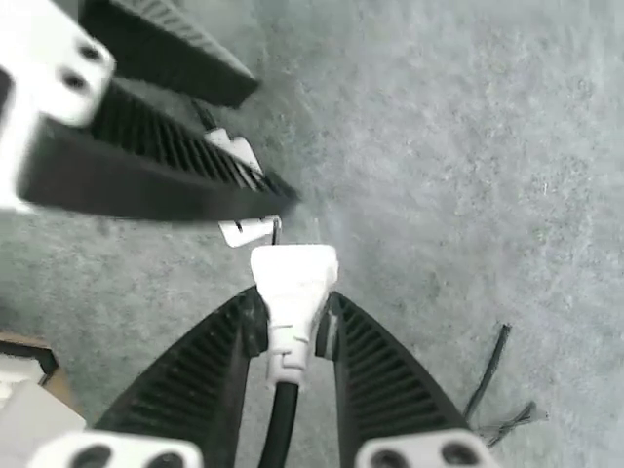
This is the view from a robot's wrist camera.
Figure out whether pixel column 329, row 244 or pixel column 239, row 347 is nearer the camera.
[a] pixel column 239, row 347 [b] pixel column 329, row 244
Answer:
a
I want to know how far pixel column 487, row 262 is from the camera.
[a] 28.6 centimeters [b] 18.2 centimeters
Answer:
a
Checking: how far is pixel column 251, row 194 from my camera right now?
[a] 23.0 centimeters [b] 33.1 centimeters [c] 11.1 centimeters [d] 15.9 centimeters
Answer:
c
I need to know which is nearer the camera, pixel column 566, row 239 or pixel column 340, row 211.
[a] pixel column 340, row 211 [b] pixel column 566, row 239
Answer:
a
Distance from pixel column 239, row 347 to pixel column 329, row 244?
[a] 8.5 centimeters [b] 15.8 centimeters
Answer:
b
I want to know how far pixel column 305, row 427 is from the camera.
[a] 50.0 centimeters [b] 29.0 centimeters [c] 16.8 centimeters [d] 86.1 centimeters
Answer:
b
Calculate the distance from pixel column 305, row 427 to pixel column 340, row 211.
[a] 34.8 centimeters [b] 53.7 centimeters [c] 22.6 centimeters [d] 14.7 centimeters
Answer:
d
